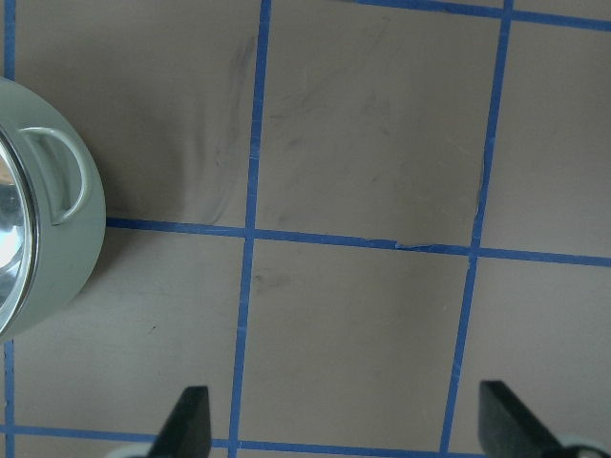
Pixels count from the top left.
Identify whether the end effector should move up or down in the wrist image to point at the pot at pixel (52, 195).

up

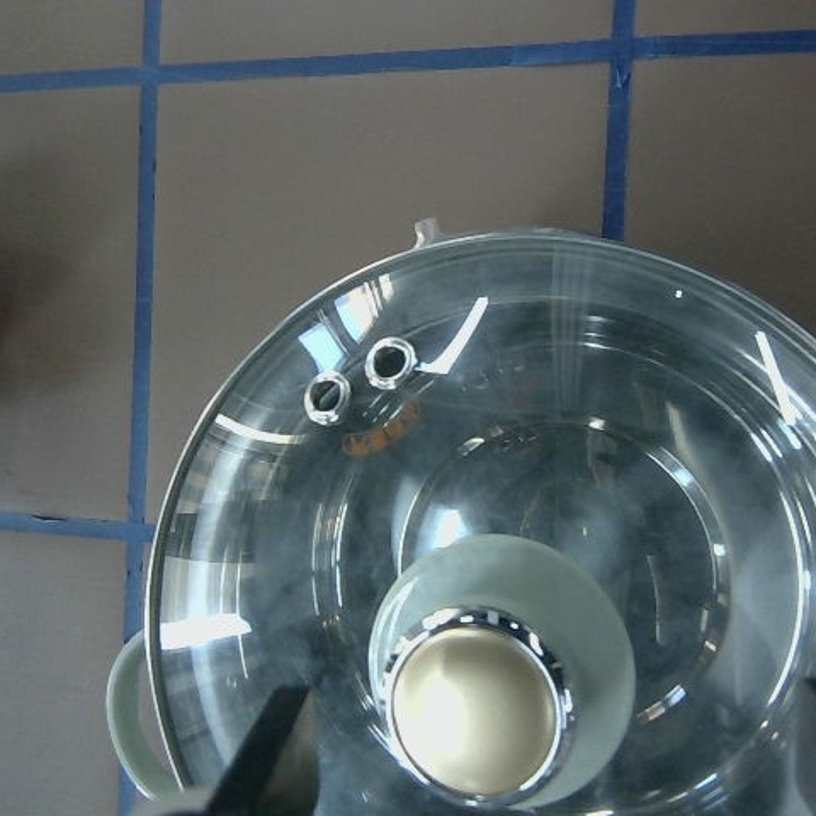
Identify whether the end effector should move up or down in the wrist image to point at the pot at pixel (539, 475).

up

